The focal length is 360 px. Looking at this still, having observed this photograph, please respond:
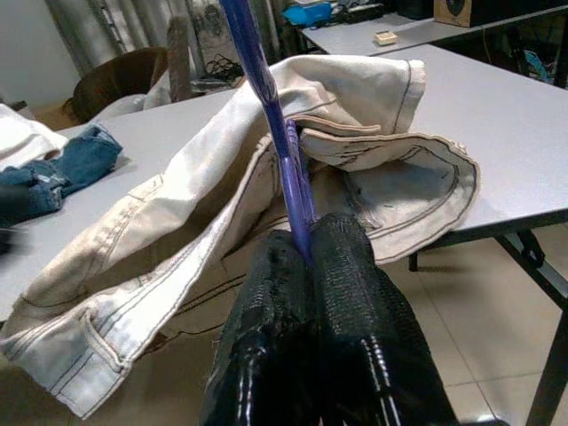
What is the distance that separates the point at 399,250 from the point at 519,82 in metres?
0.45

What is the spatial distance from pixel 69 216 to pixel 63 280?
27.1 cm

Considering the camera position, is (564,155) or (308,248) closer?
(308,248)

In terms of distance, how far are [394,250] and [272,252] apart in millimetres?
206

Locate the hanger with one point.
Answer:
(282, 133)

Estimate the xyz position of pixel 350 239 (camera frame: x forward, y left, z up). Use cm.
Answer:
(7.8, -1.4, -0.6)

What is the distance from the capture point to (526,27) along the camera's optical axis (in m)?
0.91

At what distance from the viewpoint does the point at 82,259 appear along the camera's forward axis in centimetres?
23.6

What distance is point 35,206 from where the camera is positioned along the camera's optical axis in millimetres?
494

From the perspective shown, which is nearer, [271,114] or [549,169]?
[271,114]

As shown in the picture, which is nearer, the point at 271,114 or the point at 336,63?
the point at 271,114

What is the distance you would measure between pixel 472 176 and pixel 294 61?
6.16 inches

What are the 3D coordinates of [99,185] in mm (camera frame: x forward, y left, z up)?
(542, 278, 39)

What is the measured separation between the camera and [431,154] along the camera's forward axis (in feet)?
0.87

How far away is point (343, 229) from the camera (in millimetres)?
83

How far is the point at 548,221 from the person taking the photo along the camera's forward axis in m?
0.29

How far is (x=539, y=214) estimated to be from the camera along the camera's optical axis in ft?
0.96

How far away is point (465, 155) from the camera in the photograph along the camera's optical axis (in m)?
0.26
